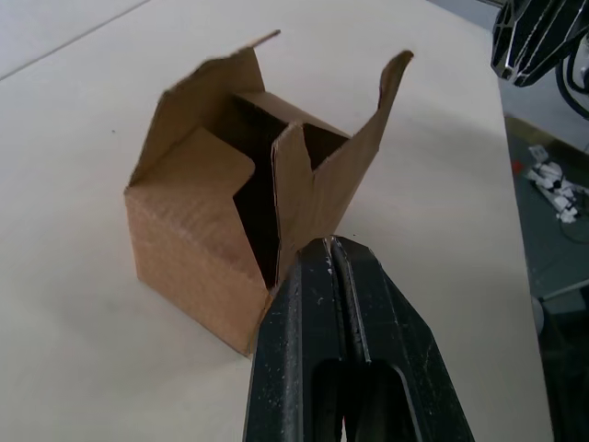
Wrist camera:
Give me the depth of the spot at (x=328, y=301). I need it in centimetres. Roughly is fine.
Maybe 7 centimetres.
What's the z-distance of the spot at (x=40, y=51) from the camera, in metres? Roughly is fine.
Somewhere near 0.25 metres.
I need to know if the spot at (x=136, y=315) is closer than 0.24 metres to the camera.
yes
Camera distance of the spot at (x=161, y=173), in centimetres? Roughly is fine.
14 centimetres, roughly.
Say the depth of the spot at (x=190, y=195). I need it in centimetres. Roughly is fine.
I'd estimate 14 centimetres.
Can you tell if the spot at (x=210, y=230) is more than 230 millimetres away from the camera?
no
